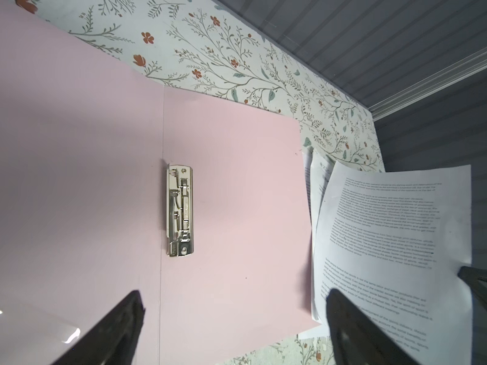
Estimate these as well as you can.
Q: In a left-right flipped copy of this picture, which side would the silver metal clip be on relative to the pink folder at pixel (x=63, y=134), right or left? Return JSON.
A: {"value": "left"}
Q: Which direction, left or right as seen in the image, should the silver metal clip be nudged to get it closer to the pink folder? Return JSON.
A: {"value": "left"}
